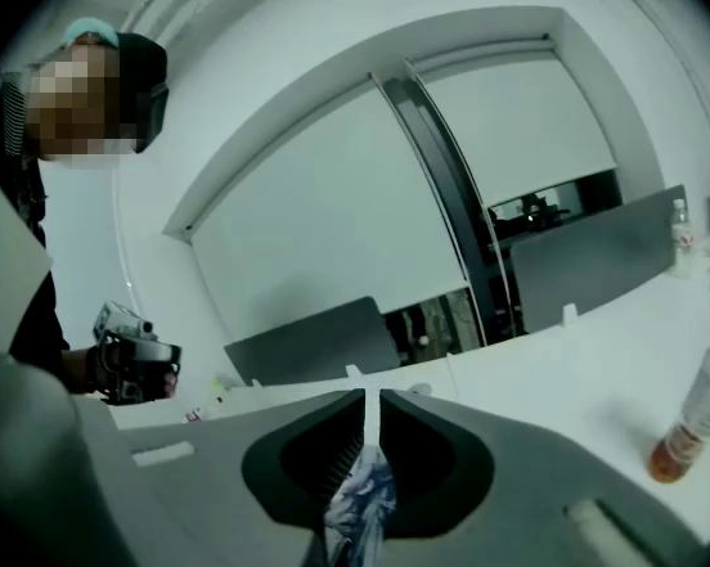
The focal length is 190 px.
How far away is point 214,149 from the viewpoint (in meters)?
0.627

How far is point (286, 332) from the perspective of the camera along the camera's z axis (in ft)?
2.086

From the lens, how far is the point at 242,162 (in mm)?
759

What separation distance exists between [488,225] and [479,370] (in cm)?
46.2

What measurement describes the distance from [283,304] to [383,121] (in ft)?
2.662

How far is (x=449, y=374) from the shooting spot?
1.365ft

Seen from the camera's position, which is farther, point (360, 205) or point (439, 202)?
point (360, 205)

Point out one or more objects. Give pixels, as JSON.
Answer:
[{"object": "mat", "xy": [358, 516]}]

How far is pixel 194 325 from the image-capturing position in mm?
913

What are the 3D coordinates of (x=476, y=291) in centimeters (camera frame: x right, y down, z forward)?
(41.6, 2.3, 59.3)

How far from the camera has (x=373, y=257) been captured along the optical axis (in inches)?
26.20

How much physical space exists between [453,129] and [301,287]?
82.1 cm

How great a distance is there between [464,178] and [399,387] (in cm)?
70.2

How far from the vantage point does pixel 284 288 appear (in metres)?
0.819

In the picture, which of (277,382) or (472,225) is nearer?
(472,225)

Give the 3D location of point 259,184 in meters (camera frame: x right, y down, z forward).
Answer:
(-0.415, -0.426, 0.757)

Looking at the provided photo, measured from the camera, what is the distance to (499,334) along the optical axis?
1.990 ft

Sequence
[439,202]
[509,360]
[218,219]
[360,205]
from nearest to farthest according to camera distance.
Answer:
[509,360]
[439,202]
[360,205]
[218,219]
